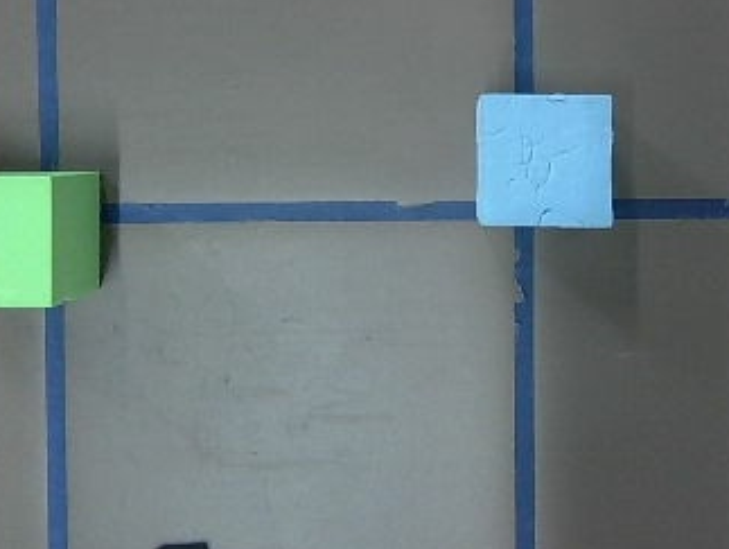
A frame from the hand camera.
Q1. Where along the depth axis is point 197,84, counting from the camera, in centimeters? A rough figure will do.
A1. 53 cm

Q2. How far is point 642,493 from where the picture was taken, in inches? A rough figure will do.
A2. 21 in

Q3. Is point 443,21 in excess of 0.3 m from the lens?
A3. yep

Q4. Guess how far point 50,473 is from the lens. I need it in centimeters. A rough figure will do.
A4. 56 cm

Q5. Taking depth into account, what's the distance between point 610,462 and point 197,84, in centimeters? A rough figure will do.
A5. 28 cm

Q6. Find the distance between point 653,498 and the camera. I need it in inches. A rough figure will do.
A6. 21 in

